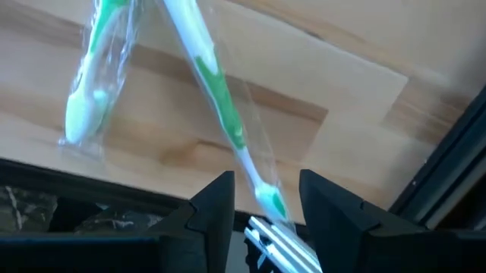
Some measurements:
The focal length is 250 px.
### What is the vertical displacement of the green toothbrush @ (x=220, y=105) from the gripper axis in the tool frame?
24 millimeters up

### Does the end effector need a leftward or rightward shift to align with the green toothbrush @ (x=220, y=105)?
left

### Where along the depth axis is the green toothbrush @ (x=220, y=105), counting from the camera?
135 millimeters

